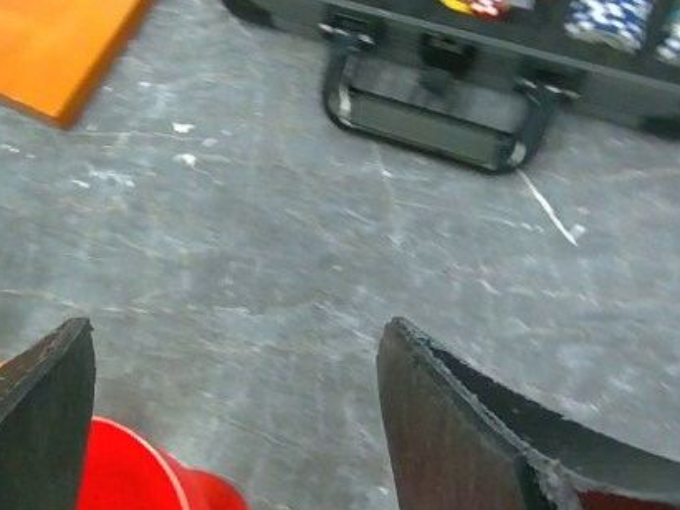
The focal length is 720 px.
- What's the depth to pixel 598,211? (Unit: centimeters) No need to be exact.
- approx. 45 cm
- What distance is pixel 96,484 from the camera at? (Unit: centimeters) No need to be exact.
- approx. 25 cm
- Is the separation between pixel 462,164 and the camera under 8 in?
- no
